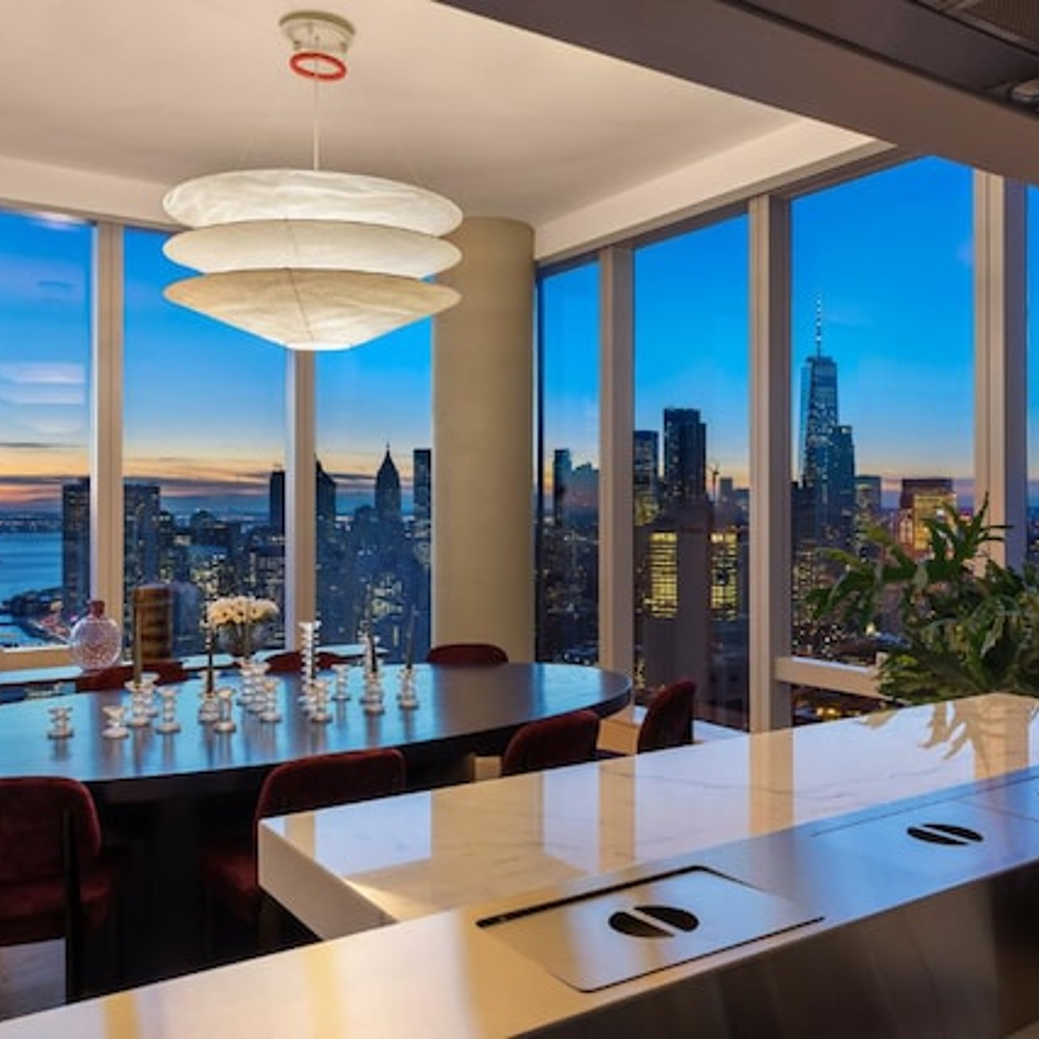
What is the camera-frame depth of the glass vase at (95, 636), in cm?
428.1
